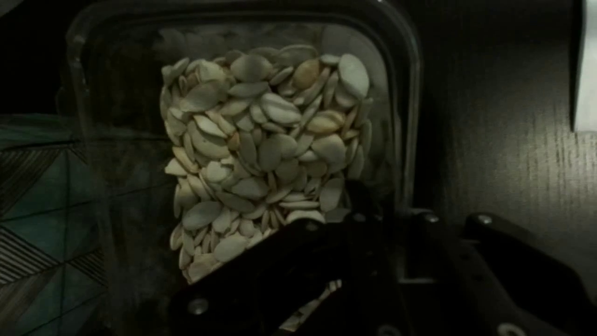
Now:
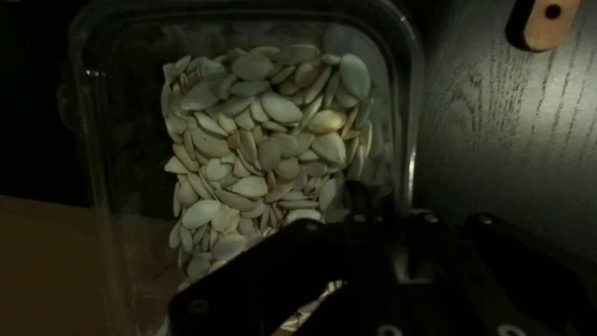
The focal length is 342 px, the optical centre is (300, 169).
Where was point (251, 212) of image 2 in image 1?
moved
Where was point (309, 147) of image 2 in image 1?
moved
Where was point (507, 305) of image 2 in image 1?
on the gripper
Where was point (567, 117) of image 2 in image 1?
out of view
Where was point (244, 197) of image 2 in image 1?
moved
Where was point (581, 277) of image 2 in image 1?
on the gripper
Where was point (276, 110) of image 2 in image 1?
moved
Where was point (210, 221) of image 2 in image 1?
moved
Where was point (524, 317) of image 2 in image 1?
on the gripper
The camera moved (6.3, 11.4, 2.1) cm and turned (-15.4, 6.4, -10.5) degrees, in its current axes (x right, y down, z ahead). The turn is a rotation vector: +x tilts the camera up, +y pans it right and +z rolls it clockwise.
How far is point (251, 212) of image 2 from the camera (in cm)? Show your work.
Same point in image 1: it moved, so can't triangulate
Estimated depth ≈ 19.6 cm
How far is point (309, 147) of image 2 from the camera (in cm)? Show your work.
Same point in image 1: it moved, so can't triangulate
Estimated depth ≈ 18.8 cm
